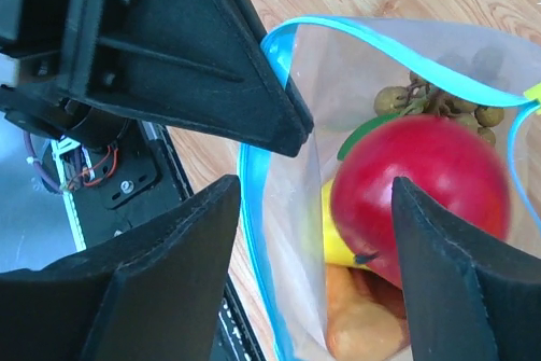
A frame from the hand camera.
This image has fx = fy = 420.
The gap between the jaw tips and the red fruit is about 63 mm.
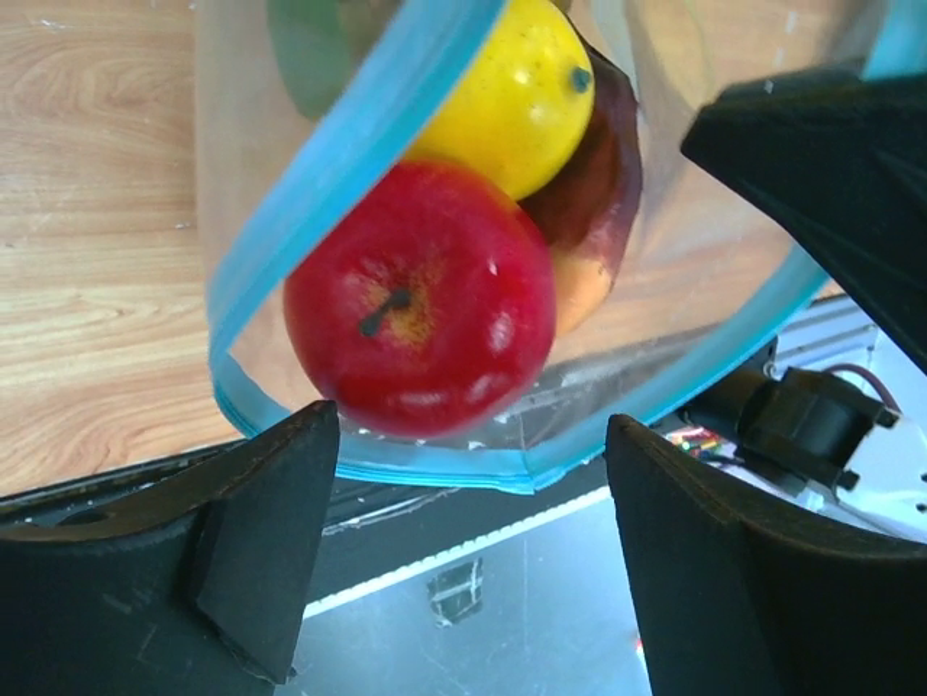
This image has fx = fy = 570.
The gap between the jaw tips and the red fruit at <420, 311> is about 33 mm.
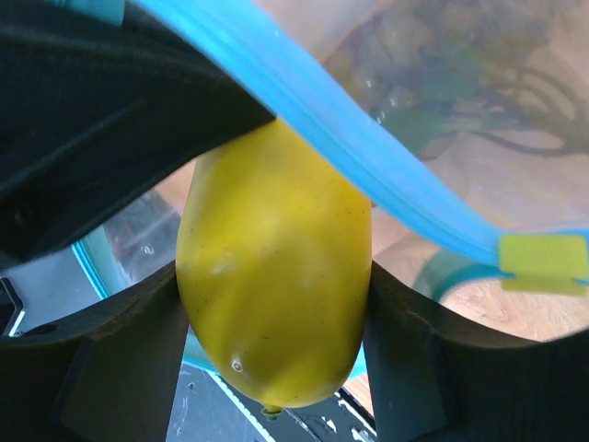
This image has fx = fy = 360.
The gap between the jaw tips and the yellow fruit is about 50 mm.
